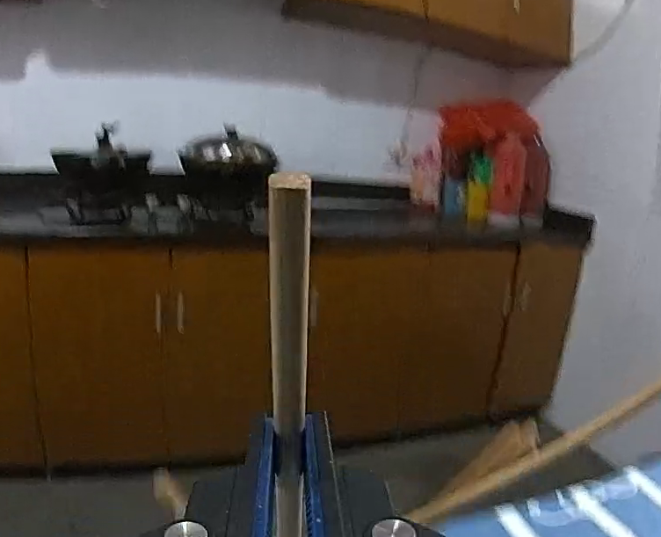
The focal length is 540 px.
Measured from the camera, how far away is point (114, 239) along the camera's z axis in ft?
4.257

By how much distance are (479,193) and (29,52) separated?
177.3cm

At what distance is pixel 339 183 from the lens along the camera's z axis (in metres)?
2.121

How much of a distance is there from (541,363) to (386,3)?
4.809ft

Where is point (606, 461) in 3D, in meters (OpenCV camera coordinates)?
(1.096, 0.736, 1.833)

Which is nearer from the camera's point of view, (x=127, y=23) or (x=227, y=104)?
(x=127, y=23)

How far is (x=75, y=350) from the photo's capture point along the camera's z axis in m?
1.322

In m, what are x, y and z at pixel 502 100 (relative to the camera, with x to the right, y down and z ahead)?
(0.775, -0.751, 2.270)

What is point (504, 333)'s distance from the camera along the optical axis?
1915 millimetres

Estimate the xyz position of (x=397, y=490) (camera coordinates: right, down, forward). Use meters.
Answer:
(0.220, 0.694, 1.598)

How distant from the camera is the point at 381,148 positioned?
2168 millimetres

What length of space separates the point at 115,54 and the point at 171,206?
2.105ft

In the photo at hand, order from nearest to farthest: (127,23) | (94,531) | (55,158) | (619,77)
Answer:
(94,531) < (55,158) < (127,23) < (619,77)

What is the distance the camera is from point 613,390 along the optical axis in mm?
1843

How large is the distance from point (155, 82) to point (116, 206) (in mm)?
551

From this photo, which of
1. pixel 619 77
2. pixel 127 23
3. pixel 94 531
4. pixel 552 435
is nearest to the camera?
pixel 94 531

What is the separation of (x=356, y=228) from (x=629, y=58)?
4.159 ft

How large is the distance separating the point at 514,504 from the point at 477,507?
142mm

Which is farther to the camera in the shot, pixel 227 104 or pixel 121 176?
pixel 227 104

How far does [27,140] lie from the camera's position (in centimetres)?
162.1

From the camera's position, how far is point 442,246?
5.602ft

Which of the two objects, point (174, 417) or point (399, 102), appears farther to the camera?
point (399, 102)

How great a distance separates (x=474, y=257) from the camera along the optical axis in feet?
5.808
